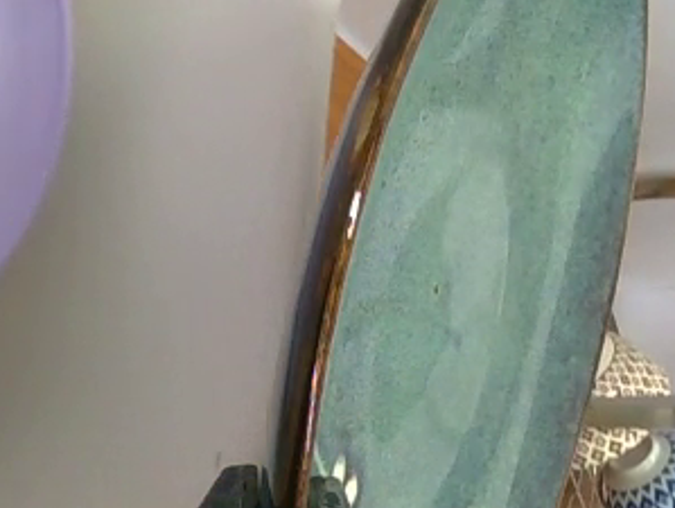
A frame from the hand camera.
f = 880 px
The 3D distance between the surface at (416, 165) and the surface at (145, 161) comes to 11.7 cm.
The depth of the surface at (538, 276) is 22.6 cm.
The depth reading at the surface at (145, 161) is 26.0 cm.
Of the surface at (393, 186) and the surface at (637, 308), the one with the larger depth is the surface at (637, 308).
